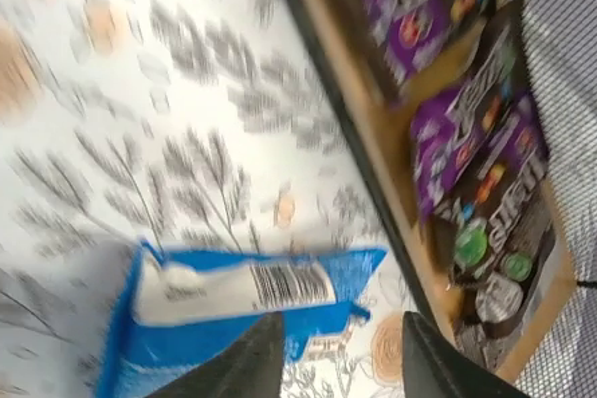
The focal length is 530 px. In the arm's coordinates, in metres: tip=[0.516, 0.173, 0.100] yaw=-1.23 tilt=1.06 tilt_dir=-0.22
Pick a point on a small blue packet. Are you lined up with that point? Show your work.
Small blue packet: pixel (187, 303)
Going straight down, the gripper lands at: (231, 303)
Gap right in the picture ≈ -0.015 m
Gap up in the picture ≈ 0.001 m
Picture right, in the arm's axes = (cos(yaw), sin(yaw)) = (cos(-1.23), sin(-1.23)) = (0.334, -0.942)
Picture up, in the arm's axes = (-sin(yaw), cos(yaw)) = (0.942, 0.334)
Move = gap right × picture right + gap up × picture up = -0.015 × (0.334, -0.942) + 0.001 × (0.942, 0.334) = (-0.004, 0.014) m
New position = tip + move = (0.516, 0.173) + (-0.004, 0.014) = (0.512, 0.187) m
Length of the move = √((-0.004)² + 0.014²) = 0.015 m
Lined up (within 0.02 m)? 0.015 < 0.02, so yes
